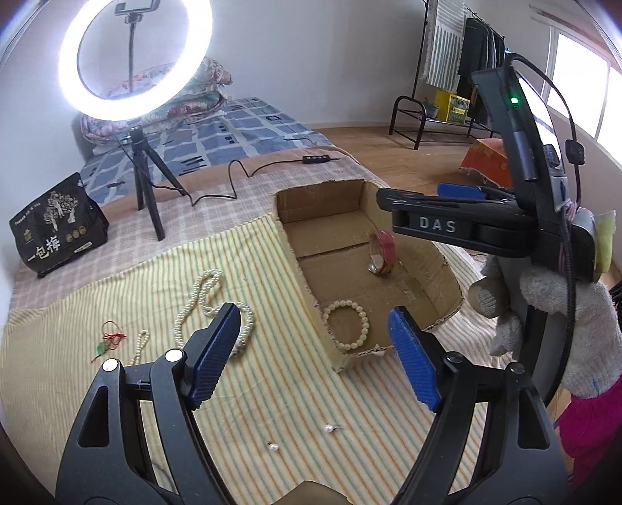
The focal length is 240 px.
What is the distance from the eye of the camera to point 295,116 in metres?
1.617

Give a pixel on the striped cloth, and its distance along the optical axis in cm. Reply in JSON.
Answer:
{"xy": [271, 388], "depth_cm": 21.4}

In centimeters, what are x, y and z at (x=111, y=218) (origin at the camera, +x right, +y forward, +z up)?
(-43.9, 38.7, 5.8)

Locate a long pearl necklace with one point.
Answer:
(202, 299)

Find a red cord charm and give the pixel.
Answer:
(110, 338)

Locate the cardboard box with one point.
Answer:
[295,253]

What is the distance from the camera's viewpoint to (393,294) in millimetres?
298

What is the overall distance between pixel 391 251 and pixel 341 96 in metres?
1.803

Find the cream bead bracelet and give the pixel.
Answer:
(345, 325)

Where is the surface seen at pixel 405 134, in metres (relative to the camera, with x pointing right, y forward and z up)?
(0.823, 1.837, 0.970)

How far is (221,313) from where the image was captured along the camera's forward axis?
10.1 cm

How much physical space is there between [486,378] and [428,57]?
2.029 m

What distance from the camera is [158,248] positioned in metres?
0.339

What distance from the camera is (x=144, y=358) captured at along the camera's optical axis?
0.694 ft

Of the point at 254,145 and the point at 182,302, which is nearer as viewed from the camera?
the point at 182,302

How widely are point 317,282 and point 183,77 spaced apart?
364mm

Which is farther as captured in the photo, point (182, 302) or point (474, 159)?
point (474, 159)

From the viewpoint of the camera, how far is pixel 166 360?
0.066m

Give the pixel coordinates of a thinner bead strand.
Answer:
(140, 343)

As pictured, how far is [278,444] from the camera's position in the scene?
0.171 metres

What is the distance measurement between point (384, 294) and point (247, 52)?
161.9cm

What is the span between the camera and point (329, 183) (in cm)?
37.4

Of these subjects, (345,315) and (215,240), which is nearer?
(345,315)
